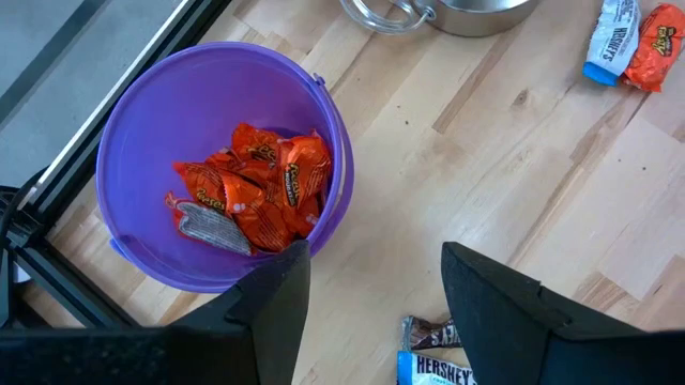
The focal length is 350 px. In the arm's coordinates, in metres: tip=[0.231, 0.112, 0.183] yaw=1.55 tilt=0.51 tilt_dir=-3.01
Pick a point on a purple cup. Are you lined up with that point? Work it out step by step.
Purple cup: at (215, 160)
Spot straight below the gripper: (377, 251)
Error right in the picture: about -0.133 m
Error up in the picture: about 0.074 m
Picture right, in the arm's axes = (cos(yaw), sin(yaw)) = (cos(1.55), sin(1.55)) = (0.021, 1.000)
Picture up, in the arm's axes = (-sin(yaw), cos(yaw)) = (-1.000, 0.021)
Move = error right * picture right + error up * picture up = -0.133 * (0.021, 1.000) + 0.074 * (-1.000, 0.021) = (-0.077, -0.131) m
Target = tip + move = (0.231, 0.112) + (-0.077, -0.131) = (0.154, -0.019) m
Length of the move = sqrt((-0.077)^2 + (-0.131)^2) = 0.152 m
Lined up (within 0.02 m)? 0.152 >= 0.02, so no
